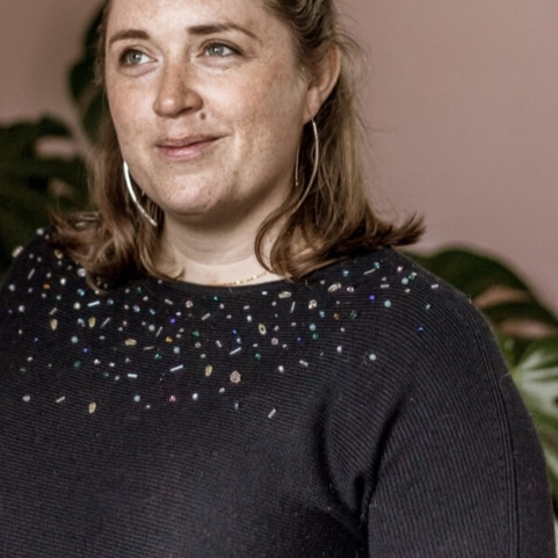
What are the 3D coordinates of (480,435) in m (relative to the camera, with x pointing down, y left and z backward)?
(0.12, -0.16, -1.27)

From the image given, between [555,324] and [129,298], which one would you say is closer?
[129,298]

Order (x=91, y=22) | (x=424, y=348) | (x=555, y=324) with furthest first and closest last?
(x=91, y=22), (x=555, y=324), (x=424, y=348)

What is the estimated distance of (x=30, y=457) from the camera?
1461mm

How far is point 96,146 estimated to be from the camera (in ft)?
5.54

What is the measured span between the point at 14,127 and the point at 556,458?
43.4 inches

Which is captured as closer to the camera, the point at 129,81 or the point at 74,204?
the point at 129,81

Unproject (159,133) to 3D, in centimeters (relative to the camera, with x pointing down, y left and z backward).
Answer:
(-13, 10, -141)

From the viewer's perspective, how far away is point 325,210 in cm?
146

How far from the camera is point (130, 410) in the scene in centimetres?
143

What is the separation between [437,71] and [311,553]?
1641mm

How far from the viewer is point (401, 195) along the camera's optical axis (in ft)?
9.61

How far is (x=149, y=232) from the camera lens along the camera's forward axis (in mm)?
1559

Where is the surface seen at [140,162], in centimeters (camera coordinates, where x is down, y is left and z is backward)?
(-10, 12, -143)

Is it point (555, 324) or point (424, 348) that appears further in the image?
point (555, 324)

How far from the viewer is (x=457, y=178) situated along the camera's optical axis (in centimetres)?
283

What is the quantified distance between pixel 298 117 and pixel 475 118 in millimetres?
1374

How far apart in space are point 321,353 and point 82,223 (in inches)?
14.9

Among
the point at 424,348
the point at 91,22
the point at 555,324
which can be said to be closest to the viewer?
the point at 424,348

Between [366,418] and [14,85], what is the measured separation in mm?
1821

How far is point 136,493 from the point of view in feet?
4.53

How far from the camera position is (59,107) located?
10.1 feet

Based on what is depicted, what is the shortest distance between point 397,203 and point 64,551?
1612 millimetres
